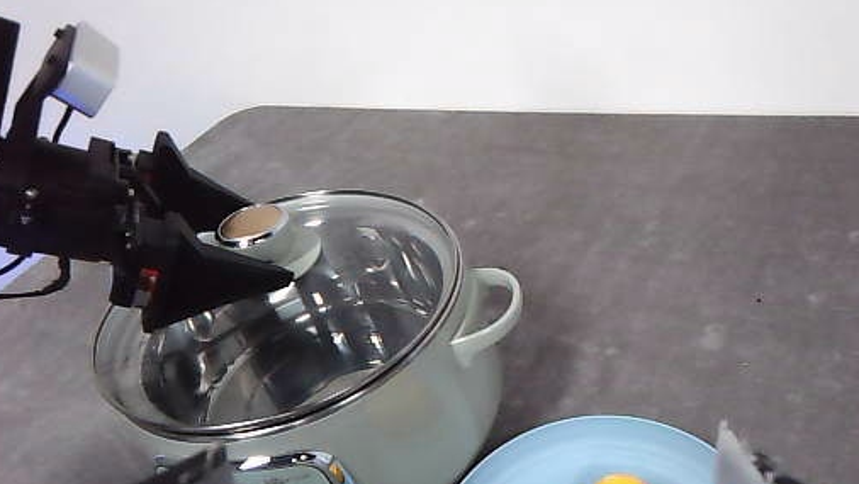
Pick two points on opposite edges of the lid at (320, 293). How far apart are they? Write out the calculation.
Actual size ≈ 22.3 cm
Opposite edges: (131, 417), (436, 219)
Size in pixels = √((436 - 131)² + (417 - 219)²) = 364 px
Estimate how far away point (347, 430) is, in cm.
41.6
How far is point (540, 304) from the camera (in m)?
0.64
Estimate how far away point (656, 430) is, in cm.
49.3
